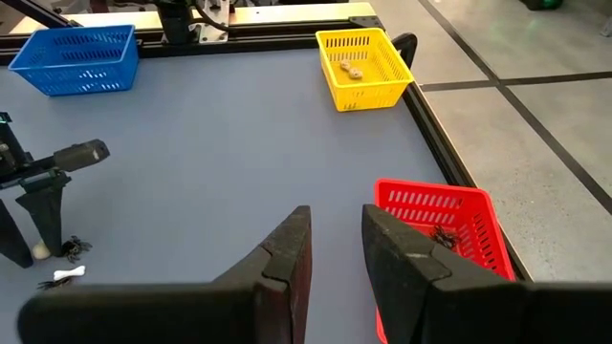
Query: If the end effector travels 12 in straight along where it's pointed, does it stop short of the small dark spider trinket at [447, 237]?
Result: No
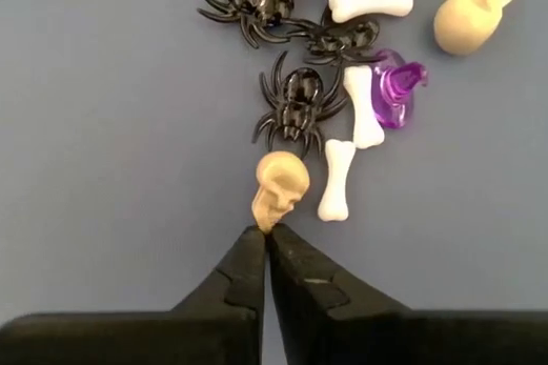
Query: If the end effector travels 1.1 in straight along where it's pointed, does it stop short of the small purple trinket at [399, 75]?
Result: No
